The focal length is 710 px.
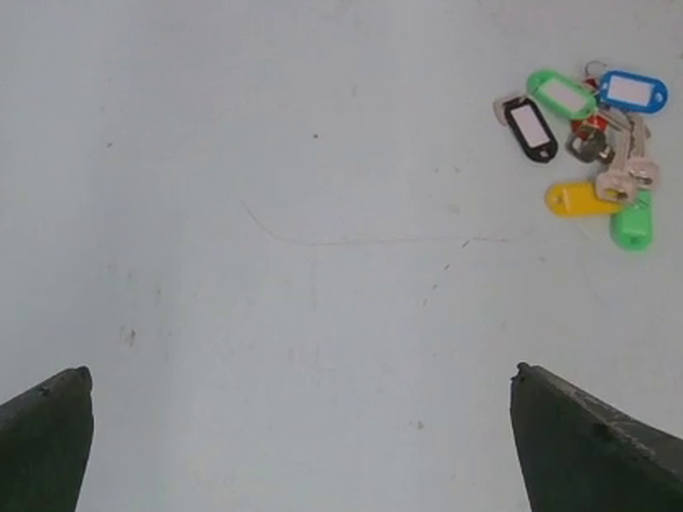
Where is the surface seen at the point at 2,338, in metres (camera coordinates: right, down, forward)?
(-0.194, 0.047, 0.394)

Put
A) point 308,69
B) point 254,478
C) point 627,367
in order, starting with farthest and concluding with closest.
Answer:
point 308,69 > point 627,367 > point 254,478

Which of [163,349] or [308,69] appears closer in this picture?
[163,349]

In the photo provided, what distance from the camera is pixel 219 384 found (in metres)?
0.393

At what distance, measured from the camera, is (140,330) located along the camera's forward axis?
40.1 cm

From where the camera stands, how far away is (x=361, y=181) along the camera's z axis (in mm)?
447

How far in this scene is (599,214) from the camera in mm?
449

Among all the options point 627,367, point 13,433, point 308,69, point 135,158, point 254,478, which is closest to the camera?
point 13,433

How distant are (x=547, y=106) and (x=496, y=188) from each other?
0.071 m

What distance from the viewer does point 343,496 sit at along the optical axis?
1.230 ft

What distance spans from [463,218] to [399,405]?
0.408 feet

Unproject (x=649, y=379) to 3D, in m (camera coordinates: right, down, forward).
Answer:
(0.177, 0.071, 0.411)

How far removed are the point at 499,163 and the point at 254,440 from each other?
23.0cm

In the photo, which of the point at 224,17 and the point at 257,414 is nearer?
the point at 257,414

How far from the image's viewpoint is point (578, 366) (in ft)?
1.349

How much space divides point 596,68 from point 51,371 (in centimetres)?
39.4

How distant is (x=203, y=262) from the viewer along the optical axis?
41.9cm

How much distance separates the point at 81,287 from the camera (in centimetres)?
40.8

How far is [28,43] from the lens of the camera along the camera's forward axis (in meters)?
0.469

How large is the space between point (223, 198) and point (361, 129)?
100 mm

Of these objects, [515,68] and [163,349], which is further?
[515,68]

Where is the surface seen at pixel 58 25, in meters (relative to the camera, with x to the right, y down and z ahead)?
(-0.191, -0.155, 0.476)

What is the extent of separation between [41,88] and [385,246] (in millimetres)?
246
